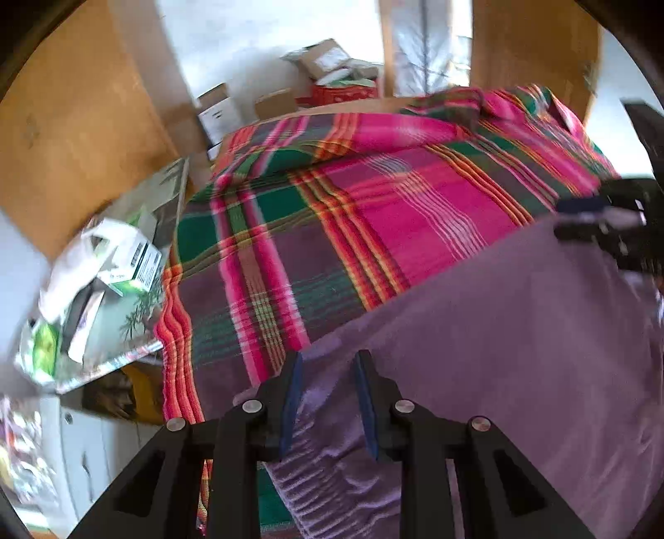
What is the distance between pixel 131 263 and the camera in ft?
1.00

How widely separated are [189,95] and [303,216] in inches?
45.98

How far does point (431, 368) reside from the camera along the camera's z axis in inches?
4.51

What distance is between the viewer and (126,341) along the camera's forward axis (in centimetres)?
30.6

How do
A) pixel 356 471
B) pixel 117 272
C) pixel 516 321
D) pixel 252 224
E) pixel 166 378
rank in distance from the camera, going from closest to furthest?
pixel 356 471 → pixel 516 321 → pixel 166 378 → pixel 252 224 → pixel 117 272

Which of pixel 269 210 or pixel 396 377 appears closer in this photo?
pixel 396 377

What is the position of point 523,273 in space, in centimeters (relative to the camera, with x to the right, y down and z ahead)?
(12.9, -1.2, 13.2)

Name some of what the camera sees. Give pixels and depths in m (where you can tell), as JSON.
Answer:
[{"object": "glass side table", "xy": [162, 207]}, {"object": "purple garment", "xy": [498, 353], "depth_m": 0.112}]

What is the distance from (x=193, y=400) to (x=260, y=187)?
0.18m

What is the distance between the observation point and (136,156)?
524mm

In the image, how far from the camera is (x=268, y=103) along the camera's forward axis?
31.15 inches

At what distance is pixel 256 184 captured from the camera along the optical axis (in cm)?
20.8

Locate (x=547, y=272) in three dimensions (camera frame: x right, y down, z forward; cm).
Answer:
(15.3, -1.3, 12.9)

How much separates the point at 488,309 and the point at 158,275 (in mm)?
449

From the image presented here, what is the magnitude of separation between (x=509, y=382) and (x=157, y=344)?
1.308 ft

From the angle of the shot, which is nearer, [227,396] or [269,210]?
[227,396]

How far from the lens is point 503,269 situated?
135 mm

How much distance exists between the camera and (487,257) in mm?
141
